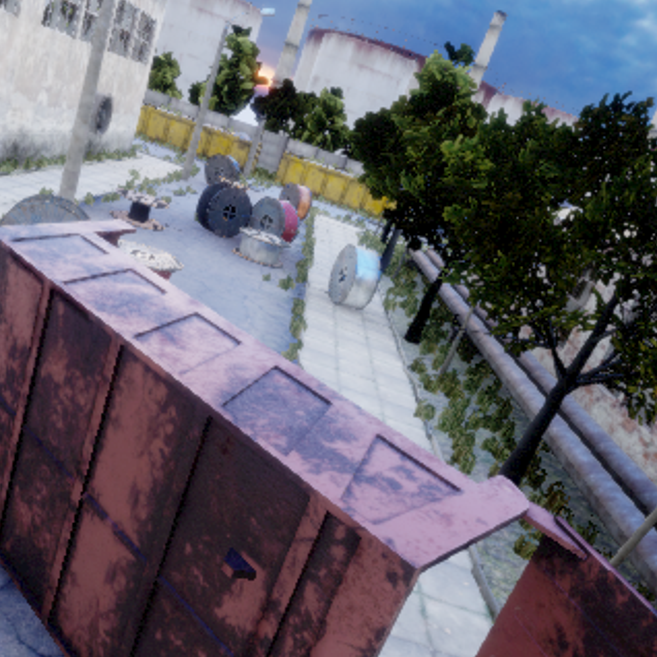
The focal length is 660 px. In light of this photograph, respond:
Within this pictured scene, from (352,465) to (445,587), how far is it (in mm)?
5667

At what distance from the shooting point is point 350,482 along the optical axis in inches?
169

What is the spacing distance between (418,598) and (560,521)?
4445 millimetres

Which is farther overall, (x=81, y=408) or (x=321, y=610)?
(x=81, y=408)

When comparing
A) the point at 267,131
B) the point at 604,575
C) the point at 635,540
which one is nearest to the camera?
the point at 604,575

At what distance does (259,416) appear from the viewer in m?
4.73

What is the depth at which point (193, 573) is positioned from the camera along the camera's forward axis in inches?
185

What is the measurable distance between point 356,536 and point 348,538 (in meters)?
0.06

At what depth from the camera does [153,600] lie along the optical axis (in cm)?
498

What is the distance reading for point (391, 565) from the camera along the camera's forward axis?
12.0ft

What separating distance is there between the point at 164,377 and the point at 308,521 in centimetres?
160

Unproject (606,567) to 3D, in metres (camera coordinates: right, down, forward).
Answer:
(1.81, 1.59, 4.49)

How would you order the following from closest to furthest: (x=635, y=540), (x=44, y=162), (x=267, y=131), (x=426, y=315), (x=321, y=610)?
(x=321, y=610) < (x=635, y=540) < (x=426, y=315) < (x=44, y=162) < (x=267, y=131)

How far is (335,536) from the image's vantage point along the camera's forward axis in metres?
3.93

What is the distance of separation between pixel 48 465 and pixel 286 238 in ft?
73.4

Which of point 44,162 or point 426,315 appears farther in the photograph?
point 44,162

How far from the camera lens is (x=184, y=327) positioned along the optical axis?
5938 millimetres

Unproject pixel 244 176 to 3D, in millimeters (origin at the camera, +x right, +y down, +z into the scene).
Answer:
(-7018, -12145, 53876)

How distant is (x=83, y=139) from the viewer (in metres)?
20.1

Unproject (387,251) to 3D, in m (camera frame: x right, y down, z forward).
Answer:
(2.64, -3.61, 32.34)

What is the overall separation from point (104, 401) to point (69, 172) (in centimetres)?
1713

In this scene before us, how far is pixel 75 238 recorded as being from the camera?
24.4ft
